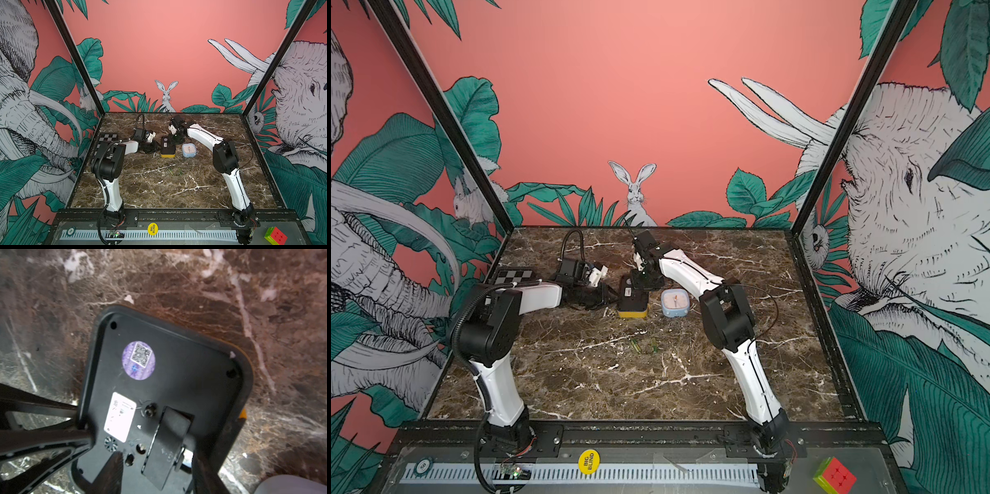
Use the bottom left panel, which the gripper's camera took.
the battery cover at (166, 442) real width (m) = 0.02
camera-to-battery cover at (166, 442) distance (m) = 0.11
